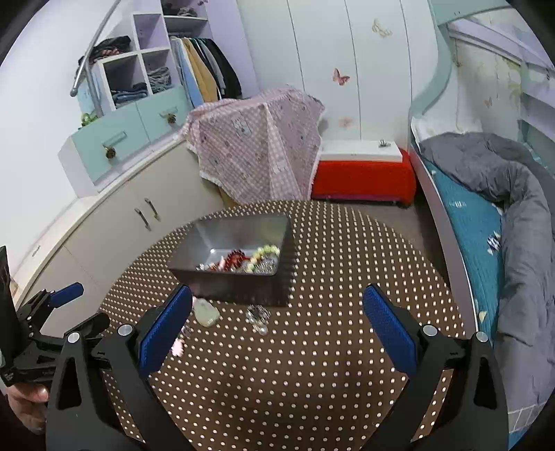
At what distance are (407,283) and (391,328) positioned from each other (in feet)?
0.624

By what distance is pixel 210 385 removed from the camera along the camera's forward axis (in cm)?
17.8

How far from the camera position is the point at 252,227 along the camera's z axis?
0.291m

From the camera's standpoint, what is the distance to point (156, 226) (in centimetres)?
87.8

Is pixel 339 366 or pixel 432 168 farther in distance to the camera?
pixel 432 168

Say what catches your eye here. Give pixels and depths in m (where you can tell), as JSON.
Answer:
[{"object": "red-and-white bench", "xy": [363, 173], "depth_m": 1.265}, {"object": "dark metal box", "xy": [239, 288], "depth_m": 0.230}, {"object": "white-pink charm", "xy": [178, 347]}, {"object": "pale green stone pendant", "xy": [206, 312], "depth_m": 0.247}, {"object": "pale bead bracelet", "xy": [265, 250]}, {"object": "round polka-dot table", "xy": [330, 364], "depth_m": 0.178}]

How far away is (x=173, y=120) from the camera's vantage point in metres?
0.962

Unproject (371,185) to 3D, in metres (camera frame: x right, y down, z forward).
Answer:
(0.624, -0.269, 1.302)

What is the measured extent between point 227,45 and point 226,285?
5.553 feet

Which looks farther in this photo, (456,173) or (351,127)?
(351,127)

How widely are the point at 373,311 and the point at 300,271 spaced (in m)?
0.188

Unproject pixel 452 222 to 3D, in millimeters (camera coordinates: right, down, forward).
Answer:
(686, -15, 630)

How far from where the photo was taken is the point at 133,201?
747mm

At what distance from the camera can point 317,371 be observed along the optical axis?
0.574 ft

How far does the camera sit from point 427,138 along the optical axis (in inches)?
39.94

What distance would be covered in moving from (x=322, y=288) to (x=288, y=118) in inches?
38.84

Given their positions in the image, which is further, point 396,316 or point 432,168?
point 432,168

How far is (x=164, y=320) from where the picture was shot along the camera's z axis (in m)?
0.075
